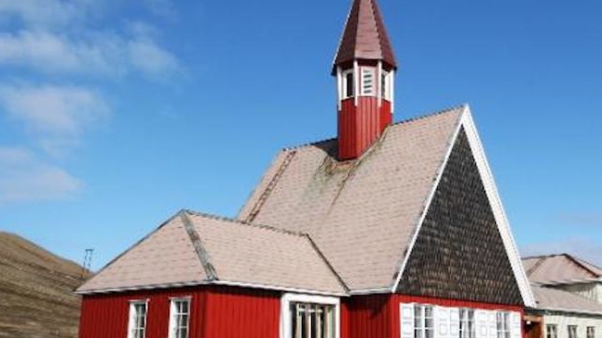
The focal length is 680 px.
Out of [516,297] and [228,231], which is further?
[516,297]

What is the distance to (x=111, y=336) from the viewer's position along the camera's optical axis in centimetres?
2152

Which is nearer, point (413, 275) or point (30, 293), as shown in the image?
point (413, 275)

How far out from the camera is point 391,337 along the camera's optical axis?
68.9 ft

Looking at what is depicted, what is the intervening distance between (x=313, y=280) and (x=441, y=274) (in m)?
4.79

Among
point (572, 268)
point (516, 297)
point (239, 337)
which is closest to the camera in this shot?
point (239, 337)

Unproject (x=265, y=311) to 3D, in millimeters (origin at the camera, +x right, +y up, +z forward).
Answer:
(-1012, -4143, 20131)

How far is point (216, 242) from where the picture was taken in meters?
21.0

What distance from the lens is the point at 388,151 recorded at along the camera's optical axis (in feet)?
89.2

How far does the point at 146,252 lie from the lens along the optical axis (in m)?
22.0

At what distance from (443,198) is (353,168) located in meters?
4.75

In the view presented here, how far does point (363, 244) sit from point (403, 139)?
5.70 metres

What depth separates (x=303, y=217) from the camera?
88.4 feet

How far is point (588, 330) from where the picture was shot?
35270mm

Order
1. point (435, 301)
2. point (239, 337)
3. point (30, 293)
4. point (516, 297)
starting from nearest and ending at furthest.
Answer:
point (239, 337)
point (435, 301)
point (516, 297)
point (30, 293)

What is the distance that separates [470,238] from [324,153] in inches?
318

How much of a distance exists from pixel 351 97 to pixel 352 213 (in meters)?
6.20

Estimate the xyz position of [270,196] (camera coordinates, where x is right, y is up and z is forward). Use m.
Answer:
(-1.26, -1.21, 29.86)

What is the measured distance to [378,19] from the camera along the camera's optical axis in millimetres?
31054

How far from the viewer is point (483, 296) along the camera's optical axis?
25283mm

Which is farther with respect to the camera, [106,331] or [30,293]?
[30,293]

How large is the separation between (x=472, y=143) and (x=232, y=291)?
1194 cm

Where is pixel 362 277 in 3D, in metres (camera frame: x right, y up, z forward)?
(2.00, -3.55, 22.16)
